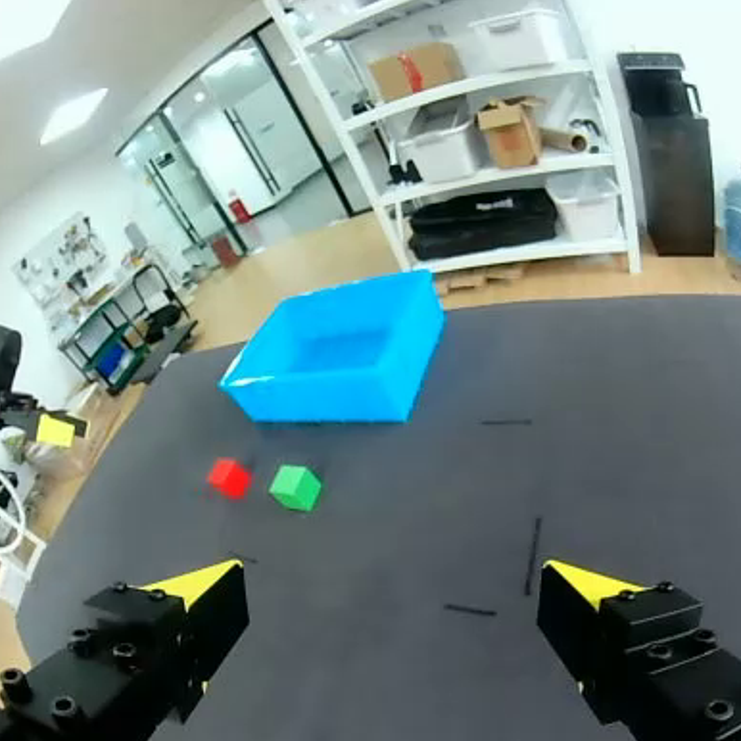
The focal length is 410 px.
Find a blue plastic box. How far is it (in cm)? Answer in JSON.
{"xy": [340, 354], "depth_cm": 51.2}
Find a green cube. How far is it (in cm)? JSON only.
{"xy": [294, 488], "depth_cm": 35.0}
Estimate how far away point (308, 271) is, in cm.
281.0
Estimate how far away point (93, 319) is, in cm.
324.2
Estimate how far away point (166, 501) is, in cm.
45.9
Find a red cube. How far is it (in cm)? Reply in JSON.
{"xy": [229, 478], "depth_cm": 40.1}
